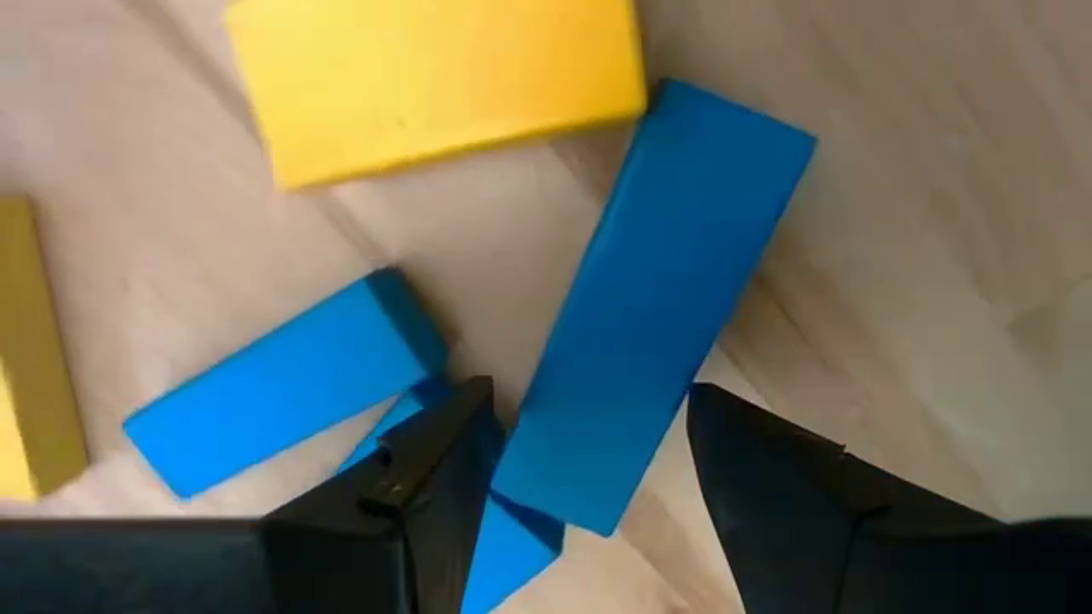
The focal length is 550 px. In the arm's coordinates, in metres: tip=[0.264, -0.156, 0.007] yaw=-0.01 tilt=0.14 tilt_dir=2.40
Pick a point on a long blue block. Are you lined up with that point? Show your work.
Long blue block: pixel (657, 290)
Spot straight below the gripper: (601, 408)
Error right in the picture: about 0.010 m
Error up in the picture: about 0.025 m
Picture right, in the arm's axes = (cos(yaw), sin(yaw)) = (cos(-0.01), sin(-0.01)) = (1.000, -0.010)
Picture up, in the arm's axes = (-sin(yaw), cos(yaw)) = (0.010, 1.000)
Move = error right * picture right + error up * picture up = 0.010 * (1.000, -0.010) + 0.025 * (0.010, 1.000) = (0.010, 0.025) m
Goal = tip + move = (0.264, -0.156) + (0.010, 0.025) = (0.274, -0.131) m
Distance to move = sqrt(0.010^2 + 0.025^2) = 0.027 m
Lined up (within 0.02 m)? 0.027 >= 0.02, so no
